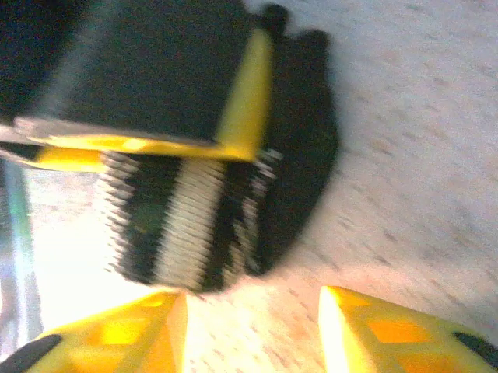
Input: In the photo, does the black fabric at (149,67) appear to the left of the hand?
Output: Yes
